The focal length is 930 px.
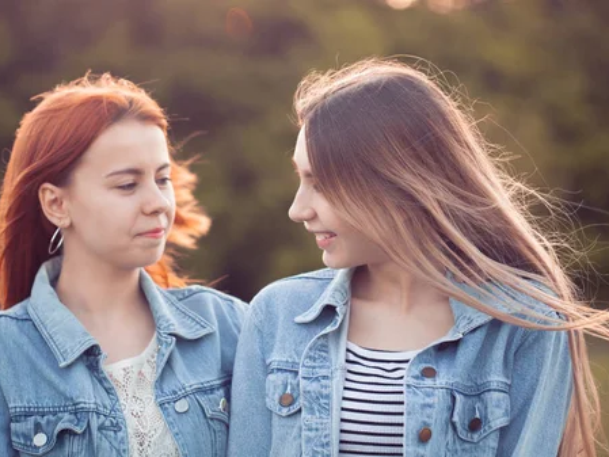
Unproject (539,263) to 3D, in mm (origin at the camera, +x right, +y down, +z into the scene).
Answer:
(670, 101, 2674)

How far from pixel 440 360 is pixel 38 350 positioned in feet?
3.91

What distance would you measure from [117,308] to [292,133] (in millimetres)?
9312

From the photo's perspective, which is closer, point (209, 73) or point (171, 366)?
point (171, 366)

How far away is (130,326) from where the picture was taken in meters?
2.96

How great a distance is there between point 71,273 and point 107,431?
55 centimetres

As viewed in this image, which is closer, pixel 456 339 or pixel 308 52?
pixel 456 339

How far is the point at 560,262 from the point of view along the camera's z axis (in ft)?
9.66

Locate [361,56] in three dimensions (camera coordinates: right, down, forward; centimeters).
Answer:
(74, -225, 1218)

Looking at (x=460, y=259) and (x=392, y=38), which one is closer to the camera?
(x=460, y=259)

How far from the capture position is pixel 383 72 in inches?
106

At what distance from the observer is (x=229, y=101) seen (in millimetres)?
12244

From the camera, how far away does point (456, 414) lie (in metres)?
2.54

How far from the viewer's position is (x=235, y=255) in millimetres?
11981

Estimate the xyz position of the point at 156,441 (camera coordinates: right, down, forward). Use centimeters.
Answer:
(-44, 64, 277)

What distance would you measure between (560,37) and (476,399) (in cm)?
1122

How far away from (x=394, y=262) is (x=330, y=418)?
0.49 meters

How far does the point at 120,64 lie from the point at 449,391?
1063 centimetres

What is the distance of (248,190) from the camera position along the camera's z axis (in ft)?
39.6

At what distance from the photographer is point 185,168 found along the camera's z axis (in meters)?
3.39

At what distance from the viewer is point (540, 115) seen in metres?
12.6
